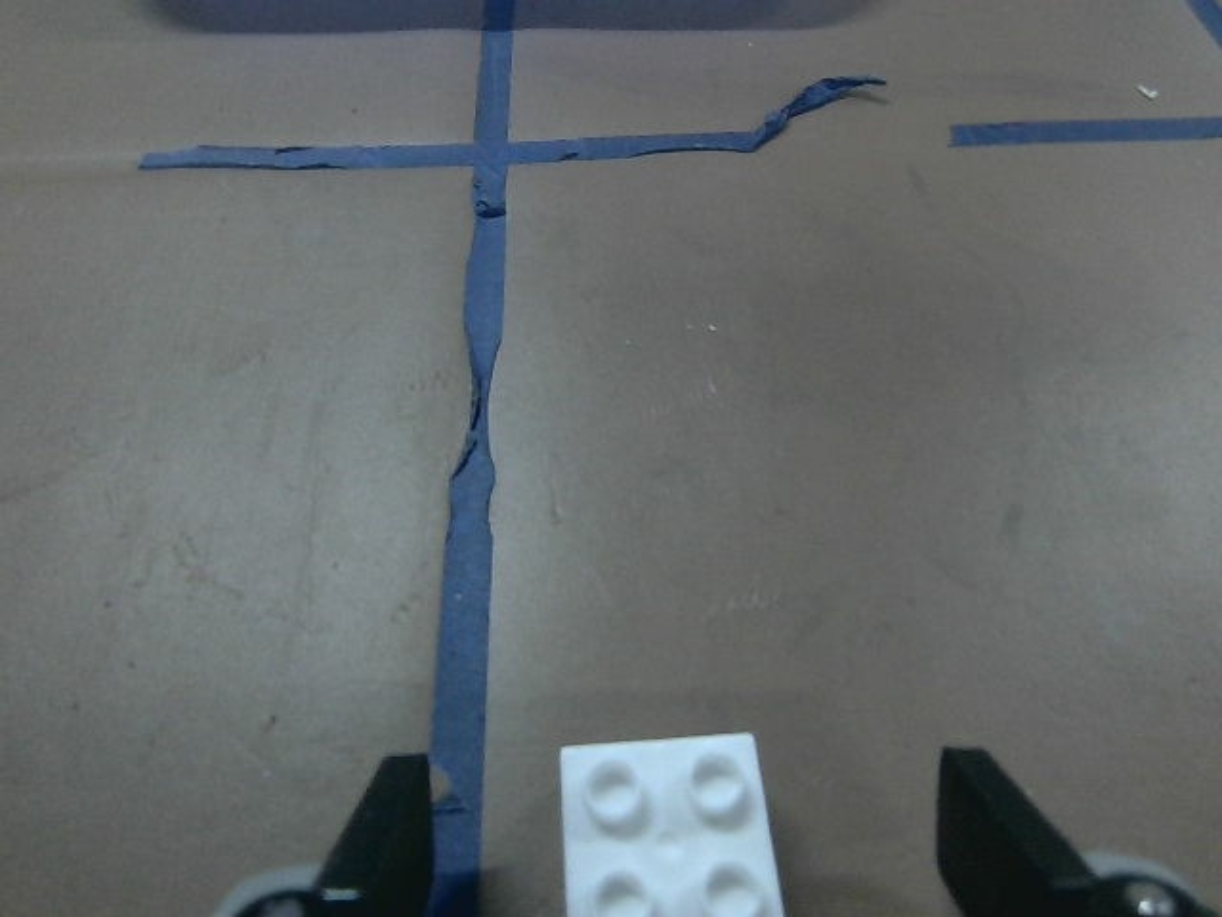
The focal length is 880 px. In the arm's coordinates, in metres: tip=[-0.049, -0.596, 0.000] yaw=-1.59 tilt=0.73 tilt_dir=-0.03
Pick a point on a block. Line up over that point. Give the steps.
Block: pixel (669, 839)
Spot straight below the gripper: (682, 784)
Offset right in the picture ≈ -0.004 m
Offset up in the picture ≈ -0.015 m
Picture right, in the arm's axes = (cos(yaw), sin(yaw)) = (cos(-1.59), sin(-1.59)) = (-0.019, -1.000)
Picture up, in the arm's axes = (-sin(yaw), cos(yaw)) = (1.000, -0.019)
Move = offset right * picture right + offset up * picture up = -0.004 * (-0.019, -1.000) + (-0.015) * (1.000, -0.019) = (-0.015, 0.004) m
New position = tip + move = (-0.049, -0.596) + (-0.015, 0.004) = (-0.064, -0.592) m
Length of the move = sqrt((-0.015)^2 + 0.004^2) = 0.016 m
Lined up before moving (within 0.02 m)? 0.016 < 0.02, so yes
